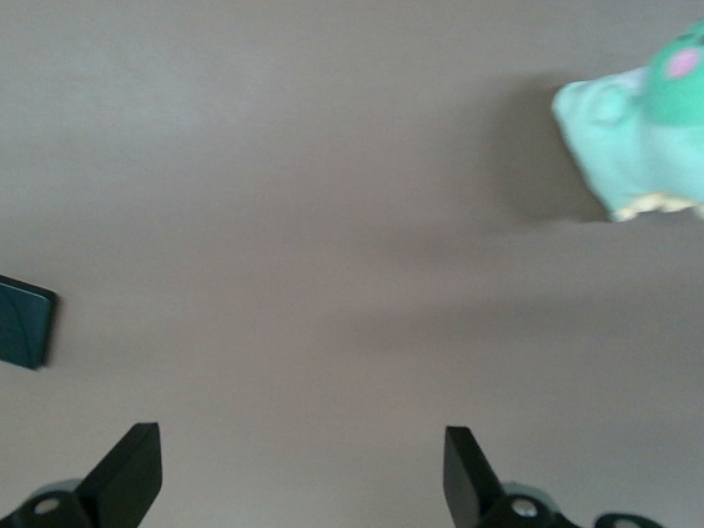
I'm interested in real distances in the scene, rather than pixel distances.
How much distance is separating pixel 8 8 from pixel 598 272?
0.603 metres

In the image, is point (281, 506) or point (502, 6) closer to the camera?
point (502, 6)

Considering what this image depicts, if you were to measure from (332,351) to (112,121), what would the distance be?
0.305 metres

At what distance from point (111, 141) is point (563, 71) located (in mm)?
422

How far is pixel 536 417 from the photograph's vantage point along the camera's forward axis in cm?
51.3

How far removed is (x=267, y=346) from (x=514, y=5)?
39.4cm

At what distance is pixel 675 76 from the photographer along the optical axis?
30.2 cm

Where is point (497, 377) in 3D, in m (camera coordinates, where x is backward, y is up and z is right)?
(-0.503, -0.118, 0.150)

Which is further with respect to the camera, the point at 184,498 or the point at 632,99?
the point at 184,498

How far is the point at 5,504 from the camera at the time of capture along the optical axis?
52.7cm

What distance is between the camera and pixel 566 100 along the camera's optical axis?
42.0 centimetres

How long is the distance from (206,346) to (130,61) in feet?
0.919

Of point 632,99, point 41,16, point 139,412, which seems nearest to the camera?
point 632,99

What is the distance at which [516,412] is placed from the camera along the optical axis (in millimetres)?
512

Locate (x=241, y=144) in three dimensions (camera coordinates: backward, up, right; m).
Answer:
(-0.448, 0.112, -0.103)

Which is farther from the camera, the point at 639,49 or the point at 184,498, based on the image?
the point at 184,498

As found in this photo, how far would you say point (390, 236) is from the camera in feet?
1.541

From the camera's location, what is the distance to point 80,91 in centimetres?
43.5

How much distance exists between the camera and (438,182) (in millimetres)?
460

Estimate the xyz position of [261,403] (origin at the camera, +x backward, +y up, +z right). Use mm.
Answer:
(-505, -147, -95)

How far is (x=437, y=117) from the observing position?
44.7cm

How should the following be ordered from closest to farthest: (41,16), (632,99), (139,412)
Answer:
(632,99) → (41,16) → (139,412)

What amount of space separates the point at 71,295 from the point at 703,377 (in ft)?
2.145
